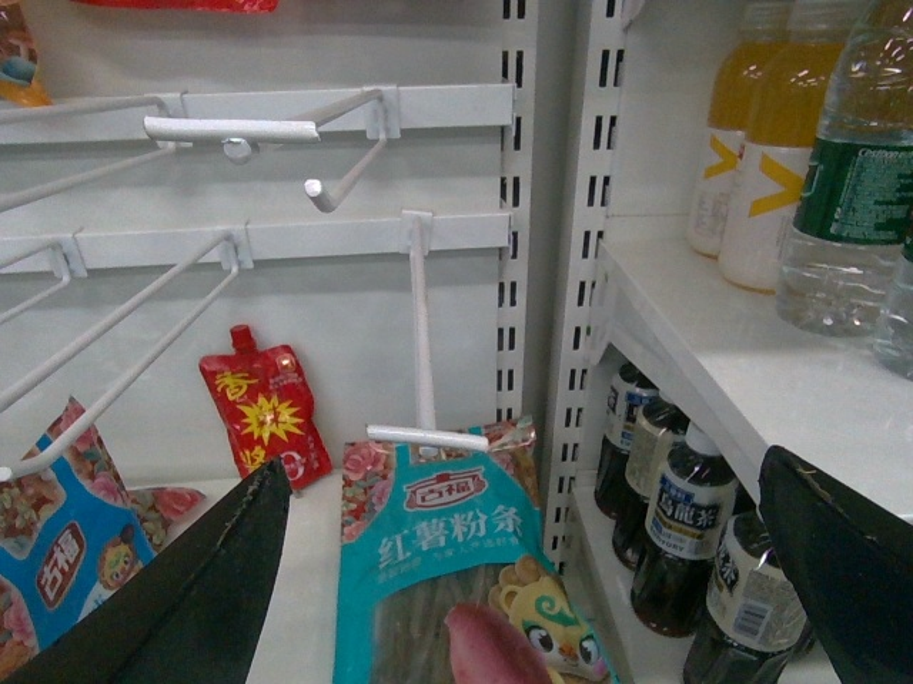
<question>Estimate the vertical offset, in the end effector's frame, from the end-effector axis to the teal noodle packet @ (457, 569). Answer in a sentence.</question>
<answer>The TCP, moving up or down in the tool frame to center on the teal noodle packet @ (457, 569), needs to go 29.3 cm down.</answer>
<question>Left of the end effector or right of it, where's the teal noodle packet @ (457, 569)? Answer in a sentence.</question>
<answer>To line up with the teal noodle packet @ (457, 569), the gripper must shift left.</answer>
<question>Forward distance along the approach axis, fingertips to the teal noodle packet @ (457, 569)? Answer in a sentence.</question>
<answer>The gripper's remaining advance to be level with the teal noodle packet @ (457, 569) is 21.9 cm.</answer>
